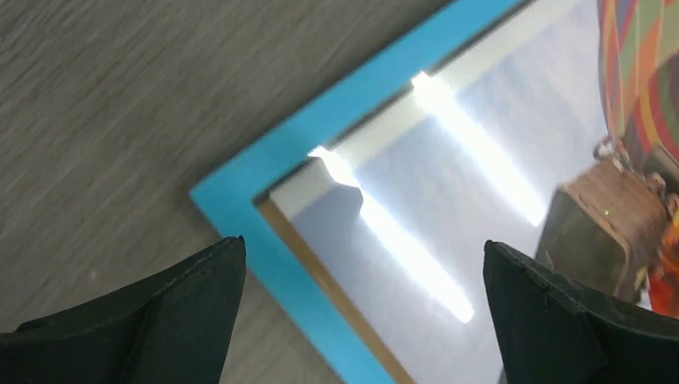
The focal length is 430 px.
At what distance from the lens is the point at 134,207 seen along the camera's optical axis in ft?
0.72

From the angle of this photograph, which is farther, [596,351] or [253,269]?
[253,269]

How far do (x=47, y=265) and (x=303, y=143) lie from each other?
0.14 metres

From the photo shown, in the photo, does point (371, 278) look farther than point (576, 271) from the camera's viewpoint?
No

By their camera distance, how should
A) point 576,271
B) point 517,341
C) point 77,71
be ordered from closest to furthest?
1. point 517,341
2. point 77,71
3. point 576,271

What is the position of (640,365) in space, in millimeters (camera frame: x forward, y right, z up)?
(61, 45, -26)

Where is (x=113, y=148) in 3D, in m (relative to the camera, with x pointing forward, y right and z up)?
(0.215, -0.109, 0.021)

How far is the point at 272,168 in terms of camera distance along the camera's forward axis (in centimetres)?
20.9

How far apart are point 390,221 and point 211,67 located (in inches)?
4.89

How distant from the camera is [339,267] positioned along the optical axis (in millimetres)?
238

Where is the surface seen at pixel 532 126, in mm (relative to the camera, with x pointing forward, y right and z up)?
(249, 117, 39)

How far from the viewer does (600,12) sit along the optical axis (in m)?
0.25

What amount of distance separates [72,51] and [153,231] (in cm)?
9.2

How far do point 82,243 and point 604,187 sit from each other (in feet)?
0.98

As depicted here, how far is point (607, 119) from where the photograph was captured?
0.26 meters

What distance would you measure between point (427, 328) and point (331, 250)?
2.96 inches

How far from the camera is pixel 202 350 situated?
11.3cm

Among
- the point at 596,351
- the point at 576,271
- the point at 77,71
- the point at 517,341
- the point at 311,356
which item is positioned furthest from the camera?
the point at 576,271

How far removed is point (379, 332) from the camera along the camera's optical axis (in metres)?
0.25

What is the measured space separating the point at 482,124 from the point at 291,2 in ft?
0.41

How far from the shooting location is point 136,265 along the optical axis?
0.22 m

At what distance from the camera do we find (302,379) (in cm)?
24.1

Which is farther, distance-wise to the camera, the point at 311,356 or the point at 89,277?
the point at 311,356
